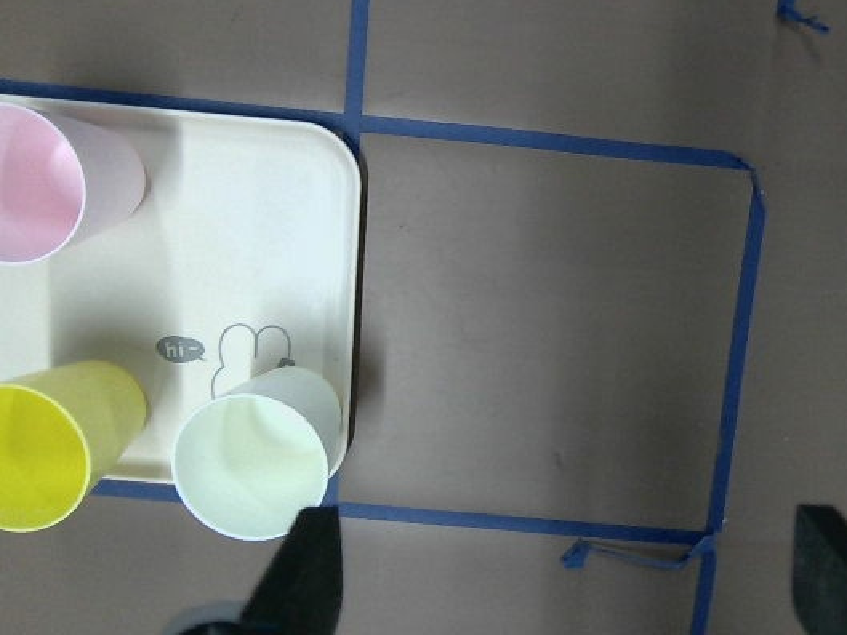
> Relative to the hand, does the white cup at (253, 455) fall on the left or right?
left
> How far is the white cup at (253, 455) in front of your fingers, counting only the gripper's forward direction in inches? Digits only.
10.7
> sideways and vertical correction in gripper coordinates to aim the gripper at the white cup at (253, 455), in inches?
left: 6.7 / down: 3.7
